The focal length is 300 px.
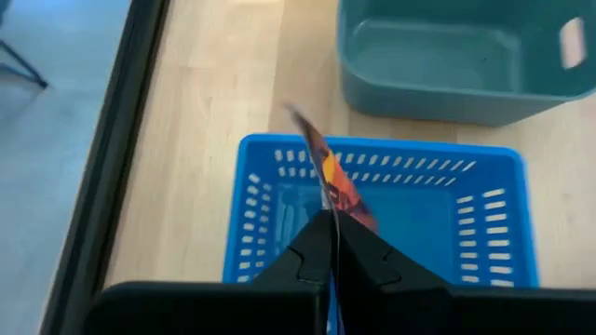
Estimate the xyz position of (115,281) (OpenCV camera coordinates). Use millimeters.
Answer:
(-125, 75, 201)

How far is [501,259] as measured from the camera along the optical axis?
6.37 inches

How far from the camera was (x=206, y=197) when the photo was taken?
8.49 inches

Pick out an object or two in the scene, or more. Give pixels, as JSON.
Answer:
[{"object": "orange-brown packet", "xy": [335, 184]}]

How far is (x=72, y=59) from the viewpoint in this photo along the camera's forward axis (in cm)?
123.6

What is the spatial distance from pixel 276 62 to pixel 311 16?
0.054 m

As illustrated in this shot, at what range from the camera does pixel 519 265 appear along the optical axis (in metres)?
0.150

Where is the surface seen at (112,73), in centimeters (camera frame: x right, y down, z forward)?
(-14.2, -7.3, 22.4)

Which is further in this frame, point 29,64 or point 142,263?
point 29,64

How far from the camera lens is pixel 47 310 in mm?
183

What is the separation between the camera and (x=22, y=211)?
3.543ft

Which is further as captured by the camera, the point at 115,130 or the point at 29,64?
the point at 29,64

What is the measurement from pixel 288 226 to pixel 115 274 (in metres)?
0.122

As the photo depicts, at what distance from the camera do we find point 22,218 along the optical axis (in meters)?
1.074

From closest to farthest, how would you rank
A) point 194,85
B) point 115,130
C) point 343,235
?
1. point 343,235
2. point 115,130
3. point 194,85

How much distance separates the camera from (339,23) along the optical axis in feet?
0.598

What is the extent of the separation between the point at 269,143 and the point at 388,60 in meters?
0.134

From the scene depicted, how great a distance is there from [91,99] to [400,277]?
1443 millimetres
